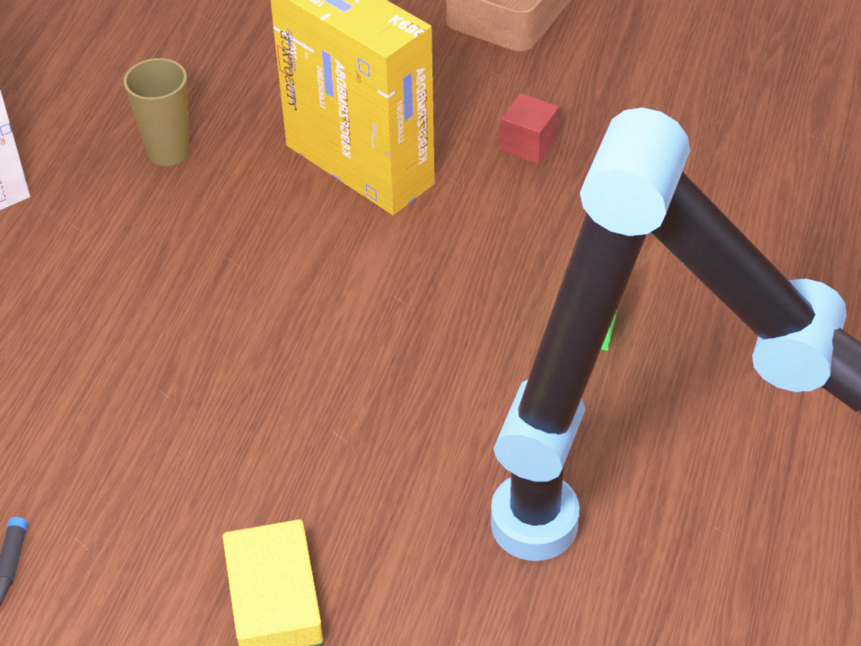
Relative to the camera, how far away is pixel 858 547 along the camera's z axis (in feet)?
4.84

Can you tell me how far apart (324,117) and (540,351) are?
0.55 metres

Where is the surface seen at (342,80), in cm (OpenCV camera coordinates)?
(-9.1, -24.9, 167.8)

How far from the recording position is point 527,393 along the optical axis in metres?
1.33

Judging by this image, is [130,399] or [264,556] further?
[130,399]

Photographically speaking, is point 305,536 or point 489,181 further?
point 489,181

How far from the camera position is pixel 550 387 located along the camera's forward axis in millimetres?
1303

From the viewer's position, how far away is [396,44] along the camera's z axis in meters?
1.61

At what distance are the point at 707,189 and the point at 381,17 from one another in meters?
0.41

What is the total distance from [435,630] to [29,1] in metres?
1.02

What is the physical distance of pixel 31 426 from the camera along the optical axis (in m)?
1.58

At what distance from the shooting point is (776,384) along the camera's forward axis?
4.214 feet

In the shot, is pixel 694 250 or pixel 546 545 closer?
pixel 694 250

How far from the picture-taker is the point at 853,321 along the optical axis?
1.65 meters

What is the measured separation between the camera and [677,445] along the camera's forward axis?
1.55 m

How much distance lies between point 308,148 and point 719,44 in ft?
1.69

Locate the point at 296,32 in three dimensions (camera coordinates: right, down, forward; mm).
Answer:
(-138, -299, 1686)
